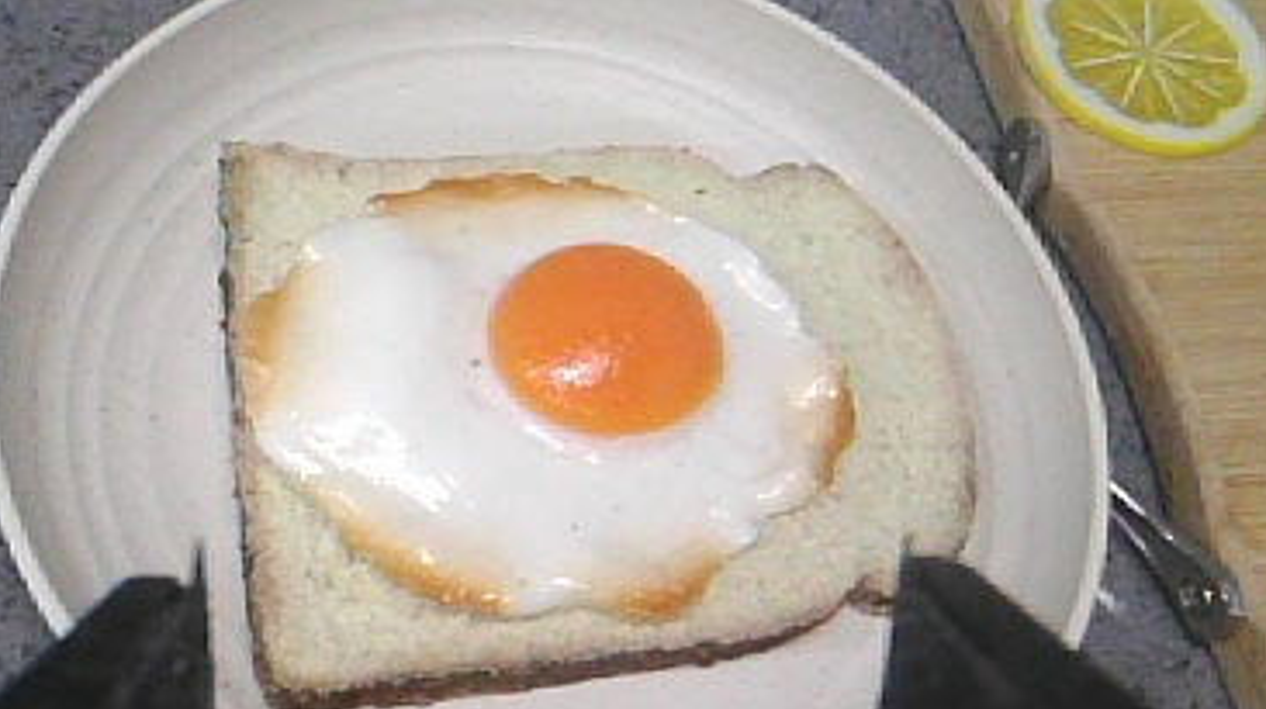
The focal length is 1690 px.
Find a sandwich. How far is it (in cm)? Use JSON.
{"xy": [589, 413], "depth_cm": 29.1}
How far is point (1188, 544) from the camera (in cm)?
31.8
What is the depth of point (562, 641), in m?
0.276
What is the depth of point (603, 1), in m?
0.358
